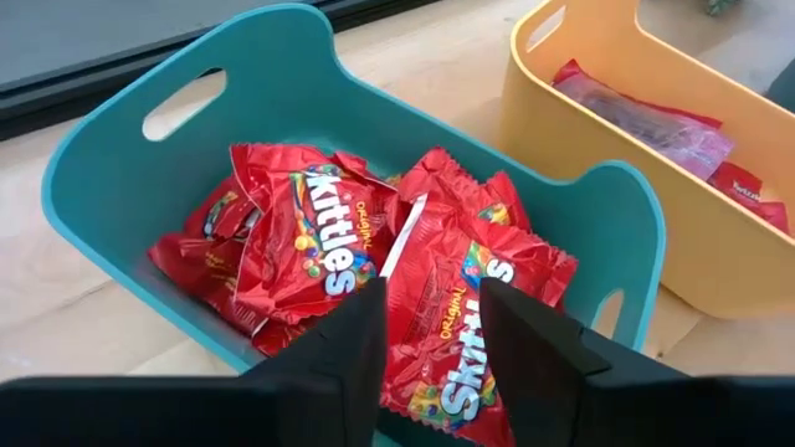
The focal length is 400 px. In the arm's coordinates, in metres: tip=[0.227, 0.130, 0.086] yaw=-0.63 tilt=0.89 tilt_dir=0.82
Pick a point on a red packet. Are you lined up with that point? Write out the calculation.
Red packet: at (321, 237)
Where the gripper would land if lowered vertically: (416, 334)
Offset right in the picture ~ -0.036 m
Offset up in the picture ~ 0.034 m
Picture right, in the arm's axes = (cos(yaw), sin(yaw)) = (cos(-0.63), sin(-0.63)) = (0.808, -0.589)
Picture up, in the arm's axes = (-sin(yaw), cos(yaw)) = (0.589, 0.808)
Move = offset right * picture right + offset up * picture up = -0.036 * (0.808, -0.589) + 0.034 * (0.589, 0.808) = (-0.009, 0.049) m
Goal = tip + move = (0.227, 0.130) + (-0.009, 0.049) = (0.218, 0.179) m
Length of the move = sqrt((-0.009)**2 + 0.049**2) = 0.050 m
Lined up (within 0.02 m)? 0.050 >= 0.02, so no
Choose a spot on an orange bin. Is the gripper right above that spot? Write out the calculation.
Orange bin: at (729, 256)
Where the gripper would land if lowered vertically: (416, 334)
Offset right in the picture ~ 0.142 m
Offset up in the picture ~ 0.040 m
Picture right, in the arm's axes = (cos(yaw), sin(yaw)) = (cos(-0.63), sin(-0.63)) = (0.808, -0.589)
Picture up, in the arm's axes = (-sin(yaw), cos(yaw)) = (0.589, 0.808)
Move = offset right * picture right + offset up * picture up = 0.142 * (0.808, -0.589) + 0.040 * (0.589, 0.808) = (0.138, -0.051) m
Goal = tip + move = (0.227, 0.130) + (0.138, -0.051) = (0.365, 0.079) m
Length of the move = sqrt(0.138**2 + (-0.051)**2) = 0.147 m
Lined up (within 0.02 m)? 0.147 >= 0.02, so no
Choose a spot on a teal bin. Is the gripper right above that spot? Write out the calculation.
Teal bin: at (128, 184)
Where the gripper would land if lowered vertically: (416, 334)
Offset right in the picture ~ -0.117 m
Offset up in the picture ~ 0.060 m
Picture right, in the arm's axes = (cos(yaw), sin(yaw)) = (cos(-0.63), sin(-0.63)) = (0.808, -0.589)
Picture up, in the arm's axes = (-sin(yaw), cos(yaw)) = (0.589, 0.808)
Move = offset right * picture right + offset up * picture up = -0.117 * (0.808, -0.589) + 0.060 * (0.589, 0.808) = (-0.059, 0.117) m
Goal = tip + move = (0.227, 0.130) + (-0.059, 0.117) = (0.168, 0.247) m
Length of the move = sqrt((-0.059)**2 + 0.117**2) = 0.131 m
Lined up (within 0.02 m)? 0.131 >= 0.02, so no
